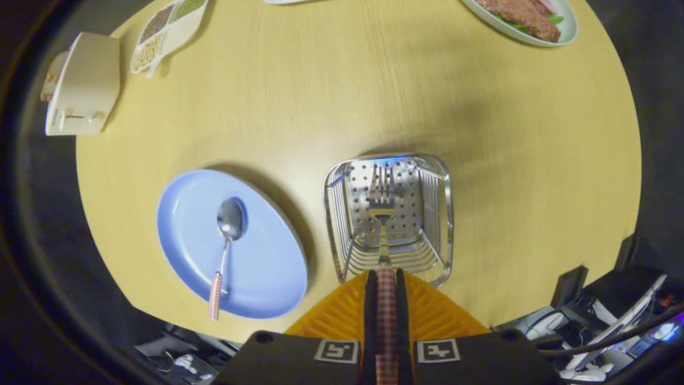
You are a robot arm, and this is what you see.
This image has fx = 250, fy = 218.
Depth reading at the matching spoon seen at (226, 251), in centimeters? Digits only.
27.9

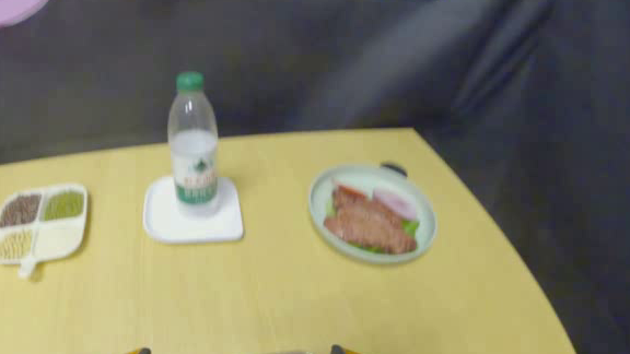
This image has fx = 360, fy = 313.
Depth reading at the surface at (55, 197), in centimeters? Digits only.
44.1

